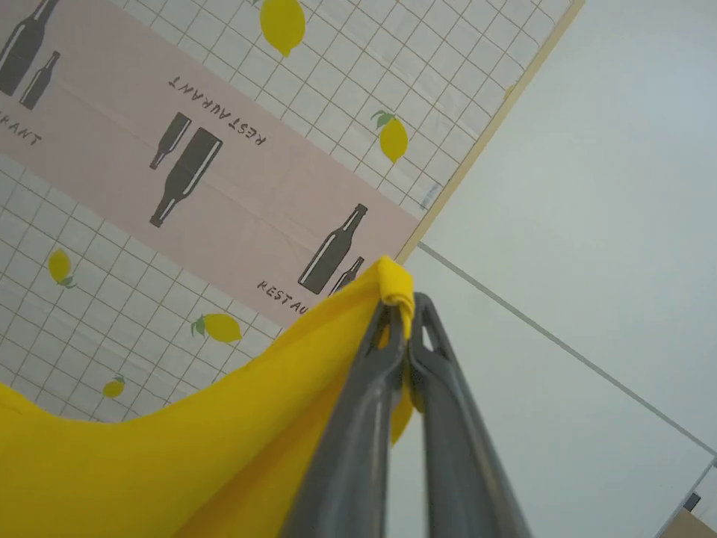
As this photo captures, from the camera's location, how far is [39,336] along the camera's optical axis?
2.148 feet

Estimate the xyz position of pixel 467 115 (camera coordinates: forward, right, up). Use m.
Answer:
(0.634, 0.193, 0.273)

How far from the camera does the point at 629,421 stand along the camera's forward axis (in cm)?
90.7

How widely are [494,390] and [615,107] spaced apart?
0.721m

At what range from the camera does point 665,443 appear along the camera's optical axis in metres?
0.921

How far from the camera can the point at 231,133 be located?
2.025ft

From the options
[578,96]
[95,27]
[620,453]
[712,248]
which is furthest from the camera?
[620,453]

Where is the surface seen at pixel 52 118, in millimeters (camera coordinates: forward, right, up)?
(604, -484, 239)

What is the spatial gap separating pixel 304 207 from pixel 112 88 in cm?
34.9

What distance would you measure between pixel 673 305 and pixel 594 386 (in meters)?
0.293

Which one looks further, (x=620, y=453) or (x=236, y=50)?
(x=620, y=453)

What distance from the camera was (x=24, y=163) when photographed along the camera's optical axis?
613 millimetres

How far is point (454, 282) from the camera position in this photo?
0.833 meters

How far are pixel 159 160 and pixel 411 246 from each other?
439mm

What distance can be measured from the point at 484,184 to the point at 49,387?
36.03 inches

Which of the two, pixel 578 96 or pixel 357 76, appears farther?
pixel 578 96

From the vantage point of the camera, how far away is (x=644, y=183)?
80.7cm

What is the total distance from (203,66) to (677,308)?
1179 millimetres

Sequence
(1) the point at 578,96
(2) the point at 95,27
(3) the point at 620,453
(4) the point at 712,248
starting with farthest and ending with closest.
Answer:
1. (3) the point at 620,453
2. (4) the point at 712,248
3. (1) the point at 578,96
4. (2) the point at 95,27

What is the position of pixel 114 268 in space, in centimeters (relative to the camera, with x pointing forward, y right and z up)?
(64.2, -40.5, 0.1)

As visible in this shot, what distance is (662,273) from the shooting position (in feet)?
2.776

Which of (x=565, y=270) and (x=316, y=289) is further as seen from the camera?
(x=565, y=270)

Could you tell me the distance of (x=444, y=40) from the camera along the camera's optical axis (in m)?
0.614
